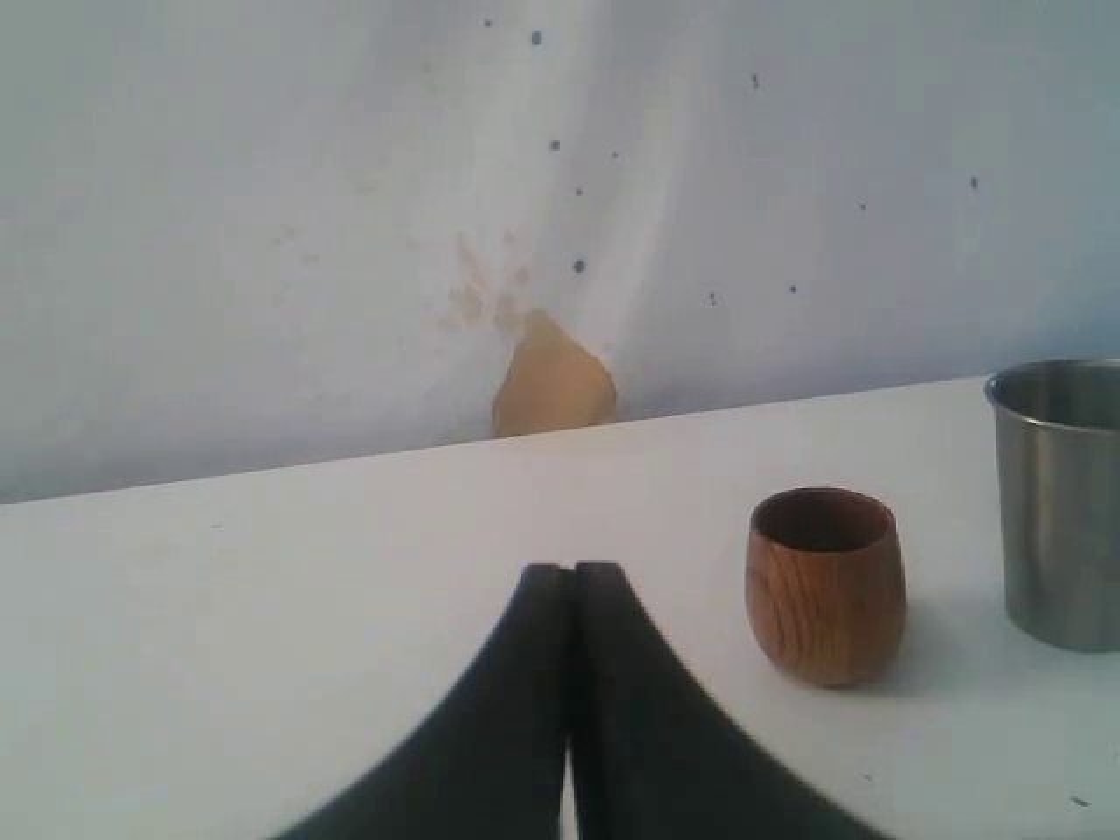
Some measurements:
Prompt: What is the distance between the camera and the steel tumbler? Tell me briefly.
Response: It's 39.6cm away.

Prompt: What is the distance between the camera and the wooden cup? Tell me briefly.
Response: It's 38.7cm away.

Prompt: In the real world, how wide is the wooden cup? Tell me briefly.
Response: 7.2cm wide.

